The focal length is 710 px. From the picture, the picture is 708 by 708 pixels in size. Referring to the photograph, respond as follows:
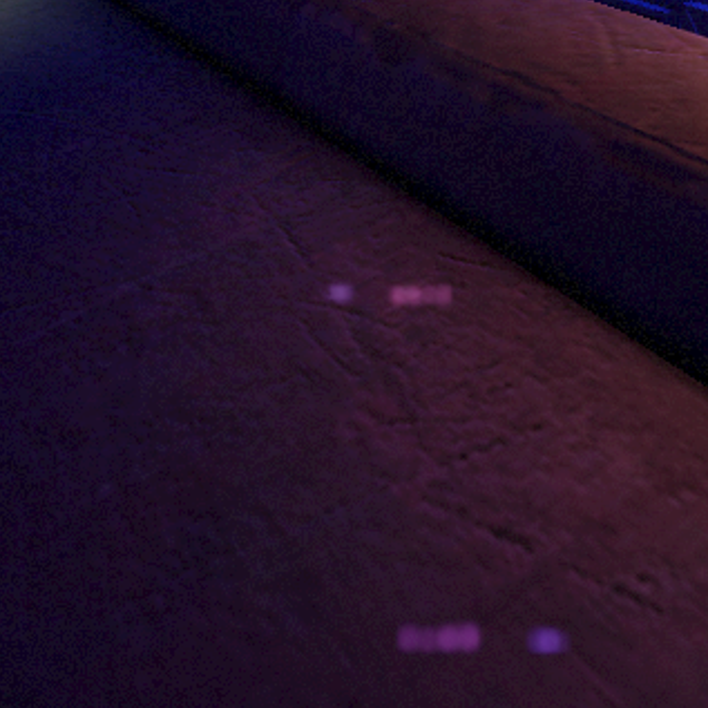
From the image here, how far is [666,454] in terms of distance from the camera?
1793 mm

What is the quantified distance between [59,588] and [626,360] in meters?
1.67

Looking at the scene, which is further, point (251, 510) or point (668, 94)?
point (668, 94)

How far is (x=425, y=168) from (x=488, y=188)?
1.09 ft

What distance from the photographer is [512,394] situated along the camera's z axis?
80.2 inches

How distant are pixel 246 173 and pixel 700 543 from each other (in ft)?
7.75

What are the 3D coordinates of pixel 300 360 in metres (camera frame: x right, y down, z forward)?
(-0.16, 0.03, 2.29)

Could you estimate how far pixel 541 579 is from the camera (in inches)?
63.0

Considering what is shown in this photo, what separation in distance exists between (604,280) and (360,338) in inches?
31.0

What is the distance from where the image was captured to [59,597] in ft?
5.93

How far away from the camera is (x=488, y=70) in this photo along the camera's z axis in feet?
8.77

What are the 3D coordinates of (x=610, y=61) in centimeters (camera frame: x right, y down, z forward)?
(92, -102, 258)

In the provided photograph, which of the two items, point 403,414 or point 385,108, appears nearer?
point 403,414

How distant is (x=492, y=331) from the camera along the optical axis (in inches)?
88.4

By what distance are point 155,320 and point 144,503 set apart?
2.57 ft

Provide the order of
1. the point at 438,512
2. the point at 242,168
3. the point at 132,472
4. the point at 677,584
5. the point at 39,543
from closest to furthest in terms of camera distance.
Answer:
1. the point at 677,584
2. the point at 438,512
3. the point at 39,543
4. the point at 132,472
5. the point at 242,168

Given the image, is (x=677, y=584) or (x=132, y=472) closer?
(x=677, y=584)

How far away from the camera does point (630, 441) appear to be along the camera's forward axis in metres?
1.84

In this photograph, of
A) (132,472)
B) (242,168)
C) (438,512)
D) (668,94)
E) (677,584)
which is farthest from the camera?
(242,168)

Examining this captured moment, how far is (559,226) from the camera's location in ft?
7.72

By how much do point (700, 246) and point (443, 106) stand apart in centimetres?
119

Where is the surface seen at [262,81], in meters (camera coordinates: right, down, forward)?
(-0.41, -1.28, 3.70)

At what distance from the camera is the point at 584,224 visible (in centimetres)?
229
